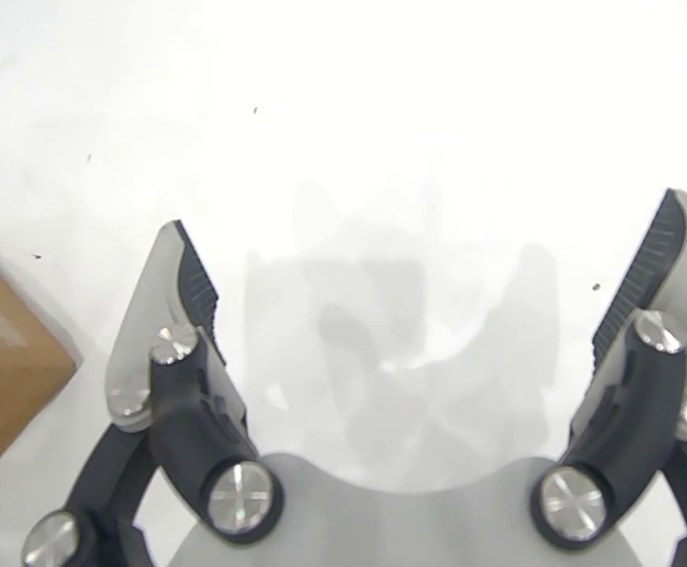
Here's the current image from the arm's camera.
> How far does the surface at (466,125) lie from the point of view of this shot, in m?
0.198m
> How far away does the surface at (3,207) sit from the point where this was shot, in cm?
20.9cm
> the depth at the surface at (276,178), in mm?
201mm
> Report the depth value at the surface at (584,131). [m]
0.193m
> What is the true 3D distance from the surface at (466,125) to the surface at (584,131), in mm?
57mm
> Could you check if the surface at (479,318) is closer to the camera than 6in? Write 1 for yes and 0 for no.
0
